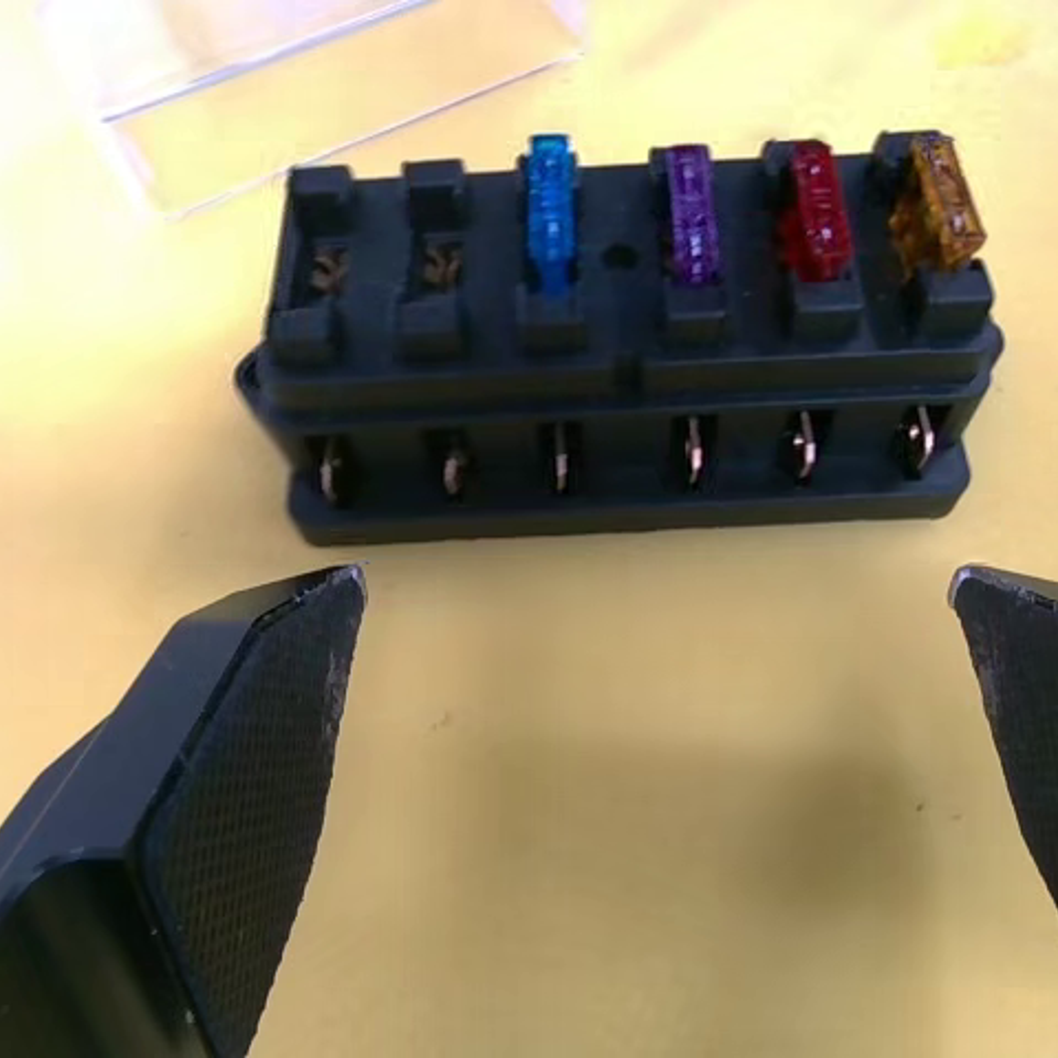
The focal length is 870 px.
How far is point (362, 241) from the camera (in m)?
0.117
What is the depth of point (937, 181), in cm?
10.7
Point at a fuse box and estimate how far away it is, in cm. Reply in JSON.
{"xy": [622, 331], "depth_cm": 10.8}
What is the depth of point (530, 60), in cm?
17.5
